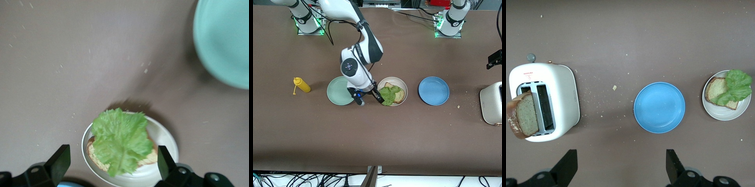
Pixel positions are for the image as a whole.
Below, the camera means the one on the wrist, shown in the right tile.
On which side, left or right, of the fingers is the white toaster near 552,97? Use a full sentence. Measured against the claw, the white toaster near 552,97 lies left.
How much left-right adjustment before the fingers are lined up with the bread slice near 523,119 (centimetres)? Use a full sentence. Centering the tool tip on the bread slice near 523,119 calls for a sideways translation of 25.3 cm left.
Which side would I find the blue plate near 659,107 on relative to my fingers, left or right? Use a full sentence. Relative to the gripper, the blue plate near 659,107 is on the right.
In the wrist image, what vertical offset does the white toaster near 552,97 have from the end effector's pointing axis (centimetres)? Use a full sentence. On the wrist cam picture, the white toaster near 552,97 is away from where the fingers aim, vertically, by 3.3 cm up.
